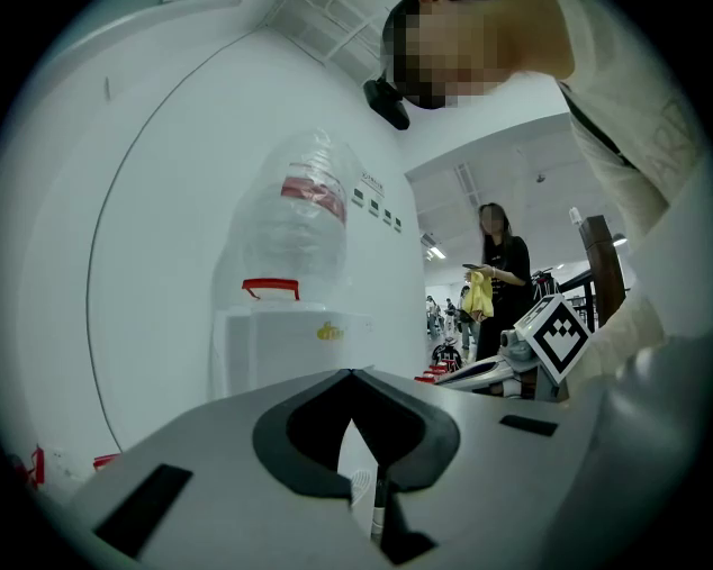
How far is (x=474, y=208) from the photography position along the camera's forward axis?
3.62m

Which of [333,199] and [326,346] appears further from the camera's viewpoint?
[333,199]

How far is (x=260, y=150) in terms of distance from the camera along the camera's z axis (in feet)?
1.52

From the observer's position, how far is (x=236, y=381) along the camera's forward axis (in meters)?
0.16

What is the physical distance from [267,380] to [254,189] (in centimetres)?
38.1

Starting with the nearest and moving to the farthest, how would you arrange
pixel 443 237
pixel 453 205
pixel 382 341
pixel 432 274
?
pixel 382 341
pixel 453 205
pixel 443 237
pixel 432 274

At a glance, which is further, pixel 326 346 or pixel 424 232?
pixel 424 232

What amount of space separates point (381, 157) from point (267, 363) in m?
1.51

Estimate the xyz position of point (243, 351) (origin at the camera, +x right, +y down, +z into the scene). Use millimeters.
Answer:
(-133, 79, 171)

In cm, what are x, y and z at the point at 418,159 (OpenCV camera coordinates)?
(62.2, -125.6, 140.3)

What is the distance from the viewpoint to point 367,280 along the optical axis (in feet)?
2.70

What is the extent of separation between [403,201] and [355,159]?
0.98m

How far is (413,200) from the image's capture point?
149.0 cm

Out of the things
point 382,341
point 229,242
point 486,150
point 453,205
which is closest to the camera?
point 229,242

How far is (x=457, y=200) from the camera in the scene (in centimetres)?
344.9

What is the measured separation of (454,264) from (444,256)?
25.13 inches

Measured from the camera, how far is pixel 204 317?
32.6cm

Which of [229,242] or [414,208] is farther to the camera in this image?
[414,208]

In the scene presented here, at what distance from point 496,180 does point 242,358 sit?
4714 millimetres

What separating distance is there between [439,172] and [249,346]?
1.97 m

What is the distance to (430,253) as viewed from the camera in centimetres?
549.0

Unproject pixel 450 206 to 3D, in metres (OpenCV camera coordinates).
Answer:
(2.331, -1.956, 3.676)

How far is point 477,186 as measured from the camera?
3.01 m
